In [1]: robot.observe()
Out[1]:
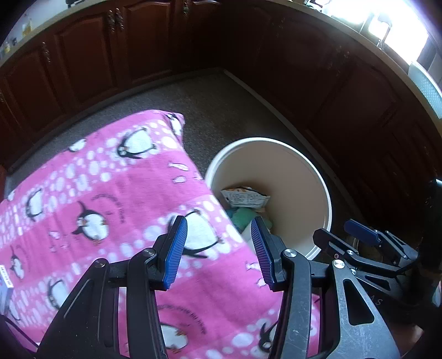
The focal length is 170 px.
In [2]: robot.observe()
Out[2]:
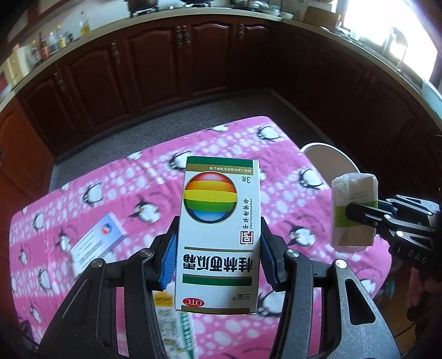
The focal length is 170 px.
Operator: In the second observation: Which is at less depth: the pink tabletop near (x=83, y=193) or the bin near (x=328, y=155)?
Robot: I'd say the pink tabletop.
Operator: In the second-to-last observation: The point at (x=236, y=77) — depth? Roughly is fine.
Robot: 1166 mm from the camera.
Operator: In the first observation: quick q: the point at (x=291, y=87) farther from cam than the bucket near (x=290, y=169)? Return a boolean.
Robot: True
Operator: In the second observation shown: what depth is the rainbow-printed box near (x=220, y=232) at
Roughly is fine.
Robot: About 97 mm from the camera.
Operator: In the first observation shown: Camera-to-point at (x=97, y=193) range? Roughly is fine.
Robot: Roughly 163 mm from the viewpoint.
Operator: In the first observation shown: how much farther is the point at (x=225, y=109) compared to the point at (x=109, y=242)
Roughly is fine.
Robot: About 899 mm.
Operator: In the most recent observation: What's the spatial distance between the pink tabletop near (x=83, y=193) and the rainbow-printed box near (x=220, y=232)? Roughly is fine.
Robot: About 314 mm apart.
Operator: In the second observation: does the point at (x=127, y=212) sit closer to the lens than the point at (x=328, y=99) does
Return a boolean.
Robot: True
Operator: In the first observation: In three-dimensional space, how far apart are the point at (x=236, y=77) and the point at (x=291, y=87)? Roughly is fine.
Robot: Straight line: 516 mm.
